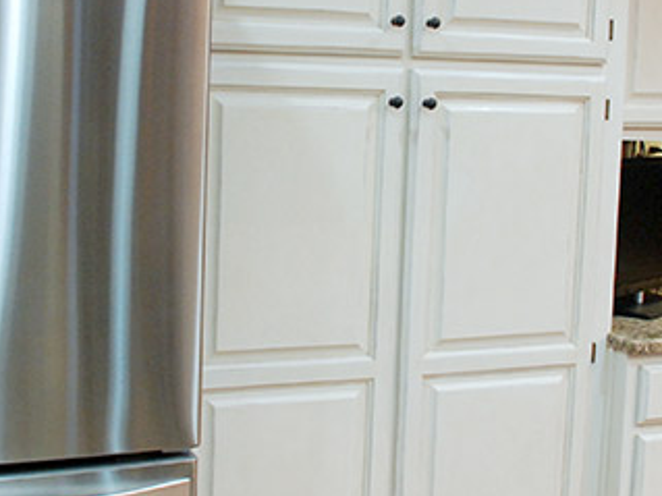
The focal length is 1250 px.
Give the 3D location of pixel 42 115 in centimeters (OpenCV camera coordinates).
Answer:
(-42, -20, 184)

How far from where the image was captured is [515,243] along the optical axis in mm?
2759

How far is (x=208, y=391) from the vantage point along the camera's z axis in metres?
2.54

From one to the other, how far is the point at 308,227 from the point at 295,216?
36 millimetres

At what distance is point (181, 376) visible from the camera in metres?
1.98

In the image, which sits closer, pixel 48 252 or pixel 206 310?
pixel 48 252

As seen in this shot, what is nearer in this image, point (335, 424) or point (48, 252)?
point (48, 252)

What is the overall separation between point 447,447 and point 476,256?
43 cm

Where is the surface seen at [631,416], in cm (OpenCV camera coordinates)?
(69, 38, 288)

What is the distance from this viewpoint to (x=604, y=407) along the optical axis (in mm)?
2927

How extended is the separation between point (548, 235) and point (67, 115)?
1301mm

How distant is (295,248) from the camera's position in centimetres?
256

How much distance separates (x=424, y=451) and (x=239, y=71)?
36.4 inches

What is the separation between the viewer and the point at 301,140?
8.33 feet

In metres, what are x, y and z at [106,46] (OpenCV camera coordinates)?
(-0.33, -0.30, 1.86)

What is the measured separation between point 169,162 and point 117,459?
0.48 m

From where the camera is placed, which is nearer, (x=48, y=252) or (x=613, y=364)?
(x=48, y=252)

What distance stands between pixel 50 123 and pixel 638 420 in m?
1.64

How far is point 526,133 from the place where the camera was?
8.97 feet

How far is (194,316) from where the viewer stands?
1.97m

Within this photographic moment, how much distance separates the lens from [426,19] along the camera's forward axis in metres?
2.60
